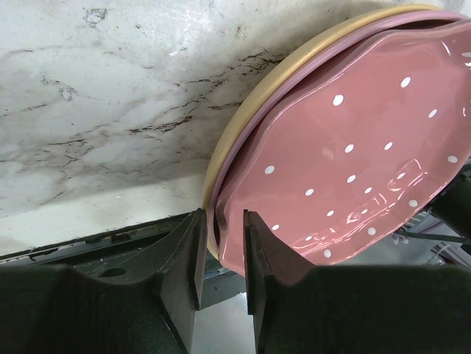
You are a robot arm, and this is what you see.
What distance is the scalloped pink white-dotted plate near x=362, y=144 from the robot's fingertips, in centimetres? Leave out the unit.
9.5
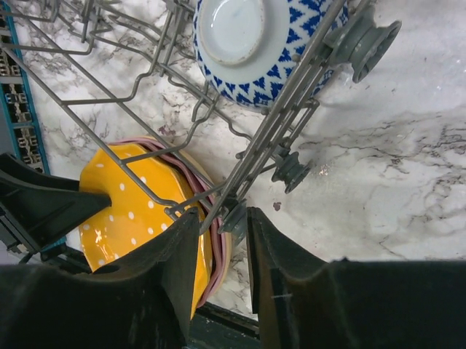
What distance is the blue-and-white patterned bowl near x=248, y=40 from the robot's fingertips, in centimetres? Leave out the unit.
10.5
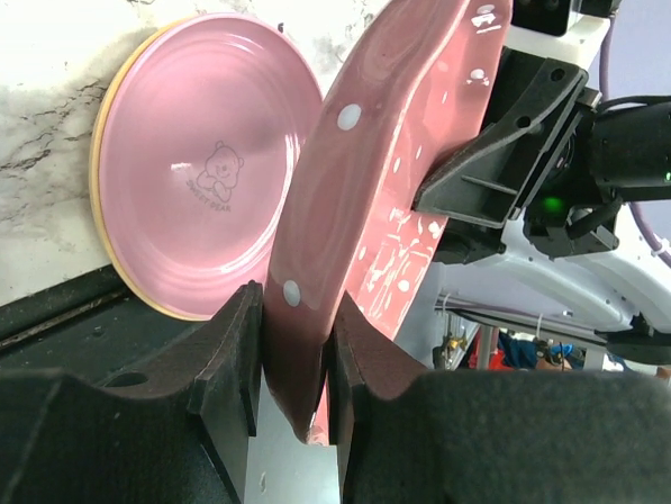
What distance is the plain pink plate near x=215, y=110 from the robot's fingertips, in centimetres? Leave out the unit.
19.1
